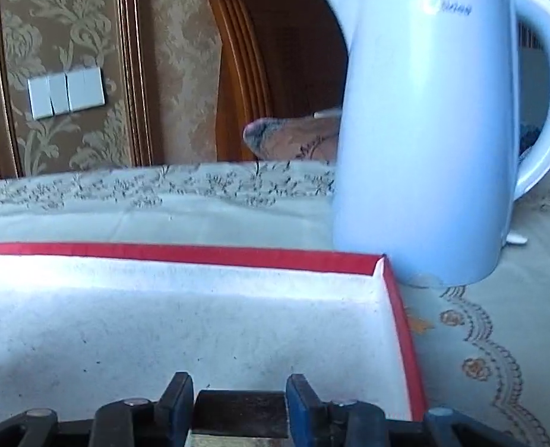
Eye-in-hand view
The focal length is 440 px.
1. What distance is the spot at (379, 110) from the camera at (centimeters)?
30.5
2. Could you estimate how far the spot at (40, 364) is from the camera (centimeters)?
22.6
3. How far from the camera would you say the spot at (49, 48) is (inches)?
32.6
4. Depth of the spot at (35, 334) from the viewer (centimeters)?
25.1
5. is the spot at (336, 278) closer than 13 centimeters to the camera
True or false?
False
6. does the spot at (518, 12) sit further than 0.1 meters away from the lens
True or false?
True
